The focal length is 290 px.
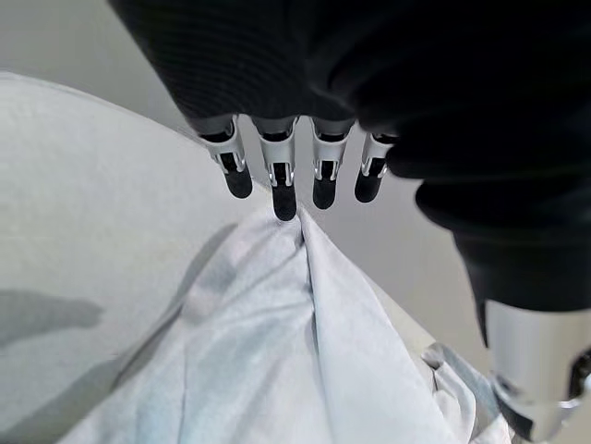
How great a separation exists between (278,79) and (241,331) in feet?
0.598

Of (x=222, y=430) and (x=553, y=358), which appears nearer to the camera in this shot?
(x=553, y=358)

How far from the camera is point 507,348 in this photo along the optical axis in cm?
6.6

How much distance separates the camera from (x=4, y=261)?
0.606 feet

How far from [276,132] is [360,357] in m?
0.192

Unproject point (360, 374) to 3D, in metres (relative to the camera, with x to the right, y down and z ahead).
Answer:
(0.046, 0.107, 0.229)

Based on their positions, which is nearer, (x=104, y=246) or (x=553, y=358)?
(x=553, y=358)

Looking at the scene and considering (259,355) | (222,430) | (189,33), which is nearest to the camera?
(189,33)

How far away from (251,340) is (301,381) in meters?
0.048

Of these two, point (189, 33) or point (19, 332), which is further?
point (19, 332)

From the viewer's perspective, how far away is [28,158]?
0.195 metres

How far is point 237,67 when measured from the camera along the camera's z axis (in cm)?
6.5

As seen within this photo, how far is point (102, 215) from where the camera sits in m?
0.219

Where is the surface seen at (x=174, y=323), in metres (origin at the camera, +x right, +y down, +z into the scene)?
(-0.098, 0.065, 0.223)

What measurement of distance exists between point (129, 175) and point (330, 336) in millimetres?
209

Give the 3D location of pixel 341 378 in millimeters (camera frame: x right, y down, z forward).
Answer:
(30, 108, 224)

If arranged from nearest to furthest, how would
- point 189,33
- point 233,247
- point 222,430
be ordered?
point 189,33 < point 222,430 < point 233,247

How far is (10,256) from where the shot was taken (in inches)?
7.35

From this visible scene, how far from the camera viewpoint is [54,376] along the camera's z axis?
0.202m

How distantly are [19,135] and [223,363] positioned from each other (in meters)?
0.206

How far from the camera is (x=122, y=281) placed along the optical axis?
0.728ft

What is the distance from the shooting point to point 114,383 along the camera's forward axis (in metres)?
0.220

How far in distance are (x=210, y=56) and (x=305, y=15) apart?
24 mm
